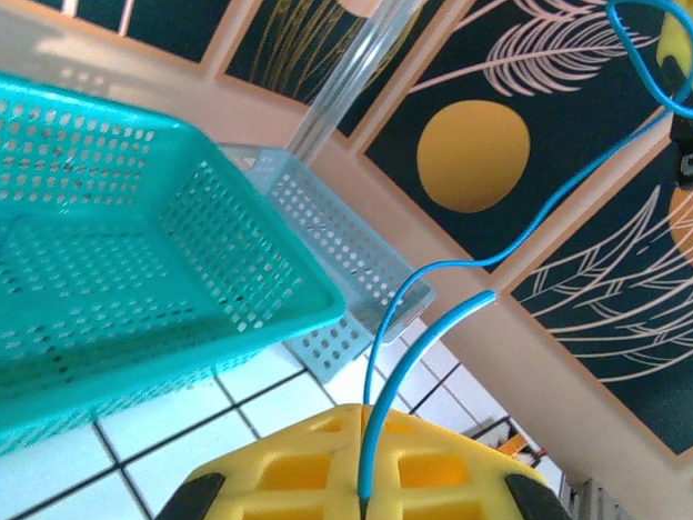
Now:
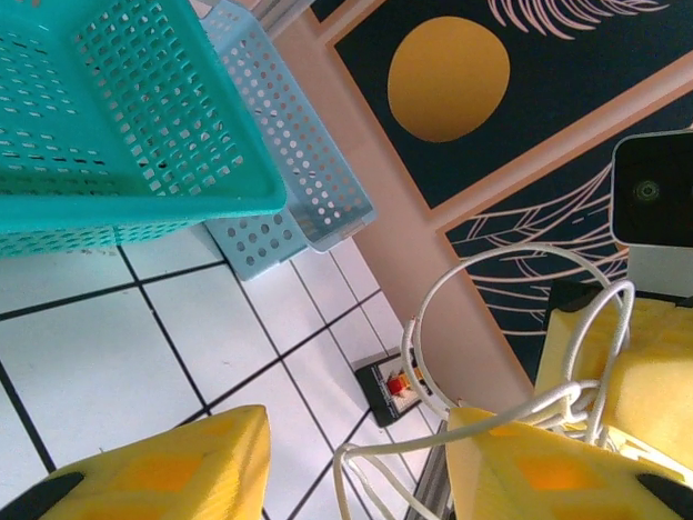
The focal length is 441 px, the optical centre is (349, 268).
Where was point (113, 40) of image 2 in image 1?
[187, 211]
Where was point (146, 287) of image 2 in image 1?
[243, 408]
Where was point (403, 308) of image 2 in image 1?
[487, 377]
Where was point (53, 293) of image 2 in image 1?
[171, 429]
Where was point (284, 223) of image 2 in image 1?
[349, 325]
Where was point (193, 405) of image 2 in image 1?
hidden
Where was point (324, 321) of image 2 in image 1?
[409, 407]
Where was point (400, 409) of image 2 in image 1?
hidden
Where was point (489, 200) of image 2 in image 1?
[545, 251]
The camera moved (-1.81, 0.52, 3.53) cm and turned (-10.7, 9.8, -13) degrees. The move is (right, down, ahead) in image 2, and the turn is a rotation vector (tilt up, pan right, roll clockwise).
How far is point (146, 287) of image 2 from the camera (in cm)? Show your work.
Match in image 1: (243, 408)
Lens distortion: small
Corrected for the turn = (243, 408) rotated by (10.7, -9.8, 13) degrees = (144, 291)
Disparity in y = 291 - 287 = 4 px, too small to triangulate
Depth by eye ≈ 31.2 cm
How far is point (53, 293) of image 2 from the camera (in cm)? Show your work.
Match in image 1: (171, 429)
Lens distortion: small
Corrected for the turn = (171, 429) rotated by (10.7, -9.8, 13) degrees = (61, 297)
Disparity in x = 61 - 53 = 8 px, too small to triangulate
Depth by eye ≈ 25.5 cm
